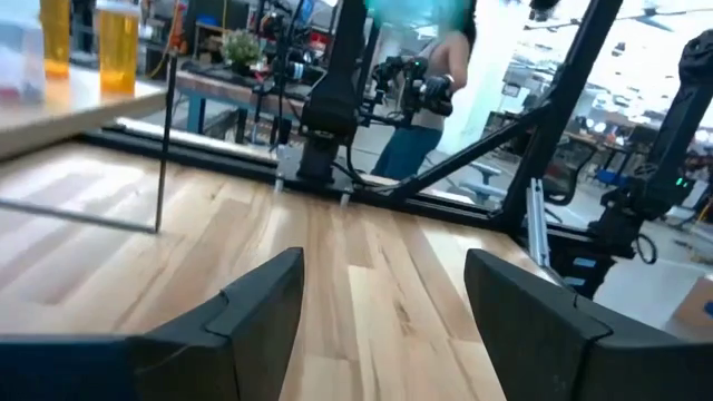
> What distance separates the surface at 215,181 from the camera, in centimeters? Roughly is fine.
54
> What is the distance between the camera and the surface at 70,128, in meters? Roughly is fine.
0.20
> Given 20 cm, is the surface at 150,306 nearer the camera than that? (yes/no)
No.
